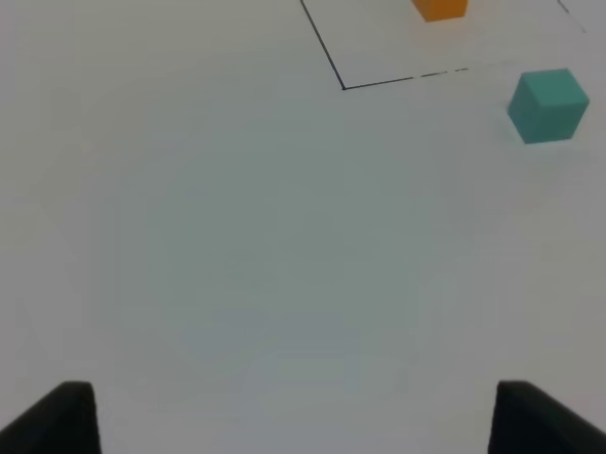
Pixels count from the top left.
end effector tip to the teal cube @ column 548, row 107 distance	43.2 cm
